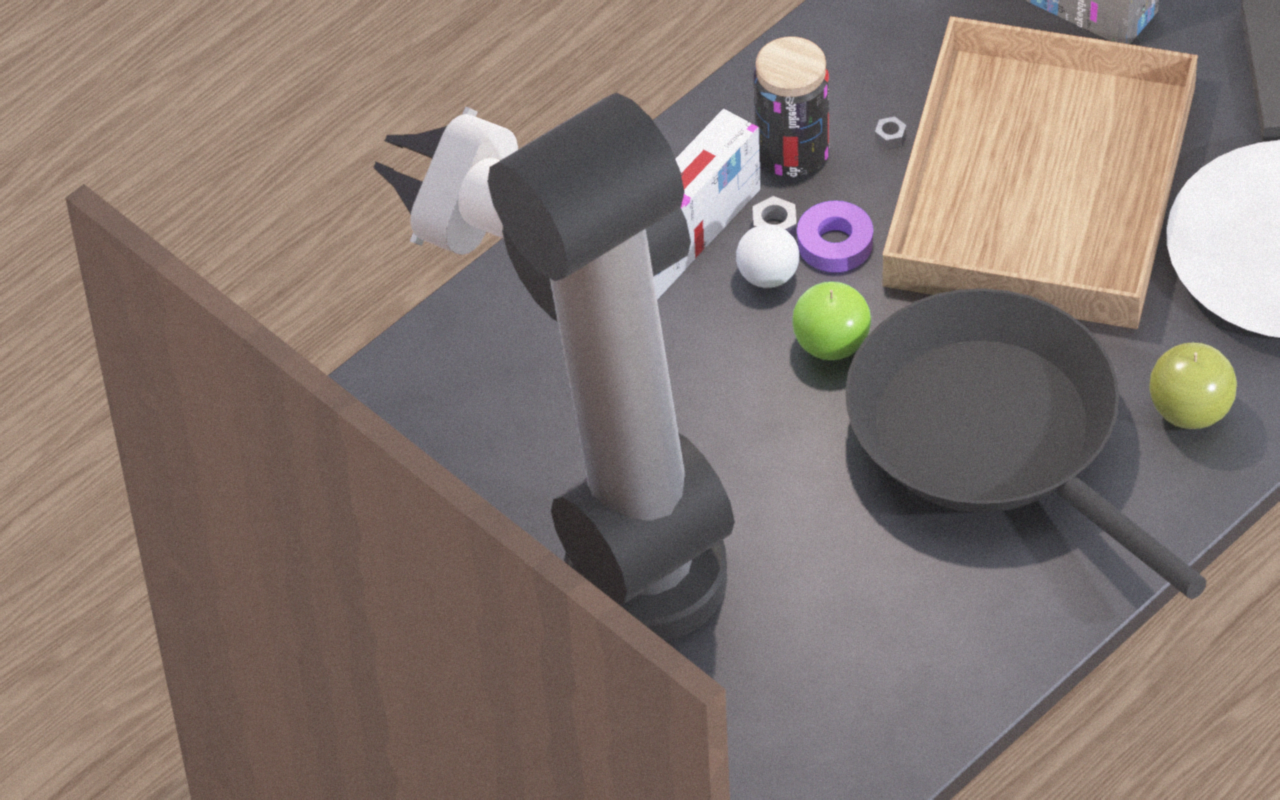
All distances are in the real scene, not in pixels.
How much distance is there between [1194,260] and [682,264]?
0.46 m

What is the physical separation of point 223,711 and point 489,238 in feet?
3.63

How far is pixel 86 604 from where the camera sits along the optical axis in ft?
16.09

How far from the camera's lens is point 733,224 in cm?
425.8

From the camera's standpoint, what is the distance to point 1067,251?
4.22m

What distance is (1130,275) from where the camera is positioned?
4198 mm

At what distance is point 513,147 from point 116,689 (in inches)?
44.38

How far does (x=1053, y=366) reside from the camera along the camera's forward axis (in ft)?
13.57

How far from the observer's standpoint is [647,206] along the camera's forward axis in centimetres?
363.8

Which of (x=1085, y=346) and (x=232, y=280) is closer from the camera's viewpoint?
(x=1085, y=346)

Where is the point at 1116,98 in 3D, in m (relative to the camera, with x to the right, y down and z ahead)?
(0.445, -0.282, 4.331)

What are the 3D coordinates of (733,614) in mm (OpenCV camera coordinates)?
(80, 185, 3987)

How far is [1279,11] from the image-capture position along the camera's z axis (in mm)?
4363

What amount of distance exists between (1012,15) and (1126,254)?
1.029 ft

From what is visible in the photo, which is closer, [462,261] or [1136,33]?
[1136,33]

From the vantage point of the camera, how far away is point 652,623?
12.944 feet
